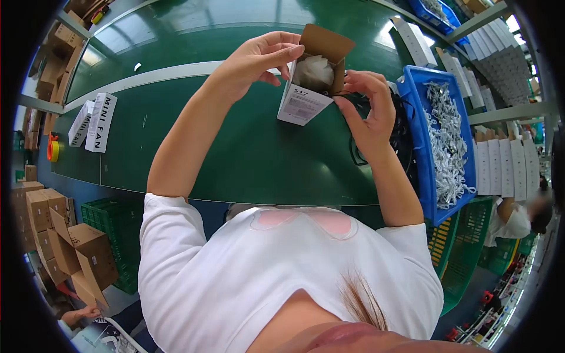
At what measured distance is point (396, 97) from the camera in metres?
0.41

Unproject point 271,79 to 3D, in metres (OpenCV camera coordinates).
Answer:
(-0.027, -0.136, 0.251)

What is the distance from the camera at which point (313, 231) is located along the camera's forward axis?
0.24 metres

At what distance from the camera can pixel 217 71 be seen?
18.8 cm

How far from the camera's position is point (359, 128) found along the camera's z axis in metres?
0.22

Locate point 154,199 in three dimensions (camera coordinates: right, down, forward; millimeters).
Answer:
(-213, 49, 226)

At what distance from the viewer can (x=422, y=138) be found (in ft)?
1.19

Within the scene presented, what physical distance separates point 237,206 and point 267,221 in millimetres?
324

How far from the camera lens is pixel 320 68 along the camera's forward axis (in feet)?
0.67

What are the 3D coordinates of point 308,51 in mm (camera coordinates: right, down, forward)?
(25, -154, 201)

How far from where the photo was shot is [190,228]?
232mm

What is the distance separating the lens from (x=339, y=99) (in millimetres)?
210

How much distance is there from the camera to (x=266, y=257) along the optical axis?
0.671 ft
